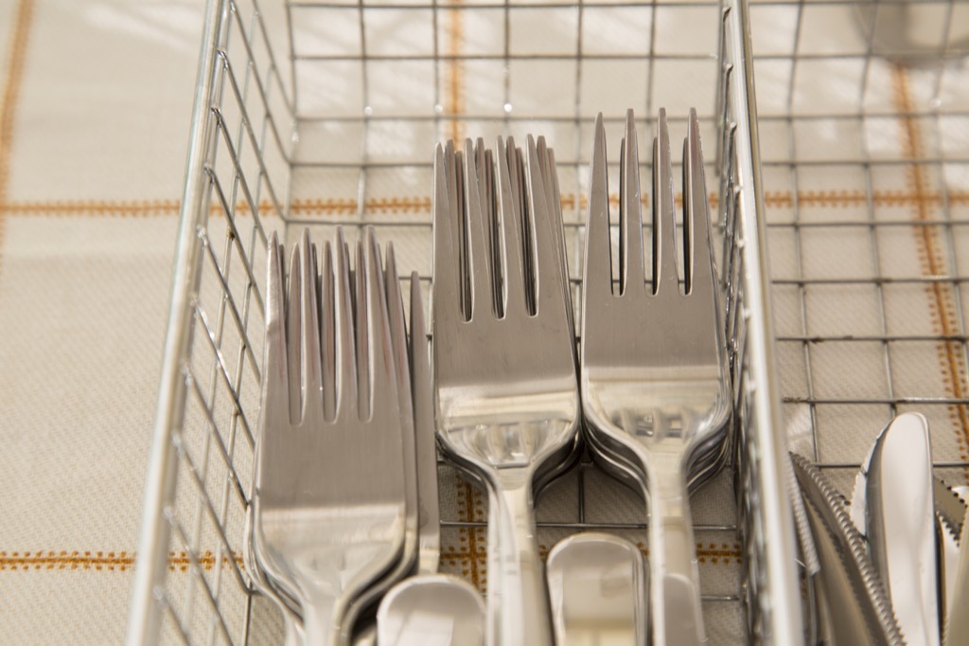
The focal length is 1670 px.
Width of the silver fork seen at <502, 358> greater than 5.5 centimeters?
No

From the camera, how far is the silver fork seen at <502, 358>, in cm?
29.2 centimeters

